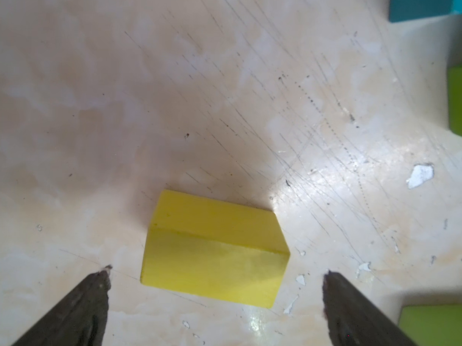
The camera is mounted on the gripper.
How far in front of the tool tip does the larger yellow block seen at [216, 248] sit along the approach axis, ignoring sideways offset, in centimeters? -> ~1.1 centimetres
